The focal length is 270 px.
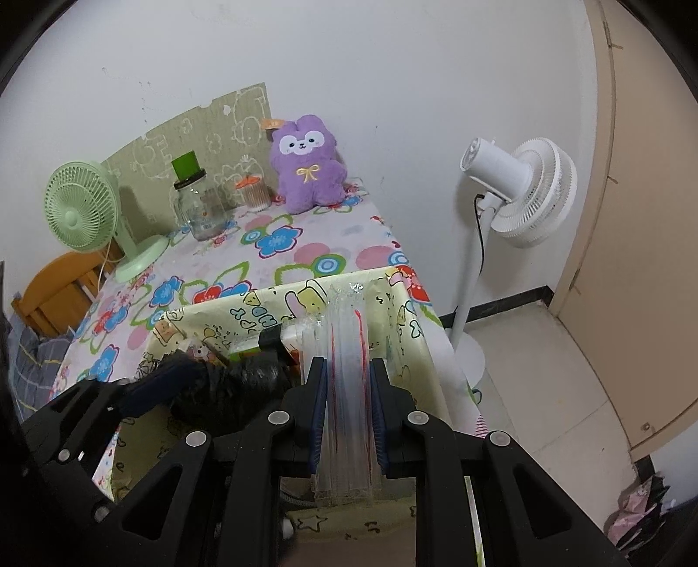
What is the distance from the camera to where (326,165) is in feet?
1.539

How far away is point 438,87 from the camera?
47.1 centimetres

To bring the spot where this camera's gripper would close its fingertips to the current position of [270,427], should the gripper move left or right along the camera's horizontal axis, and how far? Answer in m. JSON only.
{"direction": "left", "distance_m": 0.024}

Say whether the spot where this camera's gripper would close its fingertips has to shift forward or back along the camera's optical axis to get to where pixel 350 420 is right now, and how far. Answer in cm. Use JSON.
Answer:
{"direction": "back", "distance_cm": 2.1}

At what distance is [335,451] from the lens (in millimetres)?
107

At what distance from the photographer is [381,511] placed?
85 millimetres

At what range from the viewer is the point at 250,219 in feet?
1.737

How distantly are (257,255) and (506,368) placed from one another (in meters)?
1.016

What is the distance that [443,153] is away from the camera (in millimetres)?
594

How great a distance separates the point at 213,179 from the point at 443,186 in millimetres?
599

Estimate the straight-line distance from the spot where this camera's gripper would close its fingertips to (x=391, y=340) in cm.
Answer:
6.3

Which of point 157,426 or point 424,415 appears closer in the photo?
point 424,415

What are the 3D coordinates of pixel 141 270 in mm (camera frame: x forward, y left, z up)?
(479, 468, 66)

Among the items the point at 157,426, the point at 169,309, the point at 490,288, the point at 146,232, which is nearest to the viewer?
the point at 157,426

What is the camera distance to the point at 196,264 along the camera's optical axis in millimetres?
439

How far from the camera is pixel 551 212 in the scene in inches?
15.79

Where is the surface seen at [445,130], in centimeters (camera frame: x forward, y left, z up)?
(55.1, -25.0, 42.9)

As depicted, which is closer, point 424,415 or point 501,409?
point 424,415

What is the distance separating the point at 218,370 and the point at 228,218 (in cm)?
50.8

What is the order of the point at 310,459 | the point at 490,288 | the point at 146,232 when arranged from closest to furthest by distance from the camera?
the point at 310,459
the point at 146,232
the point at 490,288

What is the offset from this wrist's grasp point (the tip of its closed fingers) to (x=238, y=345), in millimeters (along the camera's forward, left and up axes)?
(55, 80, 3)

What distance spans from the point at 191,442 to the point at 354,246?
348mm

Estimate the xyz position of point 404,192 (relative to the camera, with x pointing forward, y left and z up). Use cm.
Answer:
(66.3, -15.1, 28.1)

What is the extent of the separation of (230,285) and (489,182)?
1.824ft

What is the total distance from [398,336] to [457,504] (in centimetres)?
11.9

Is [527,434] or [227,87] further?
[527,434]

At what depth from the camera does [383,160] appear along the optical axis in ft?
1.953
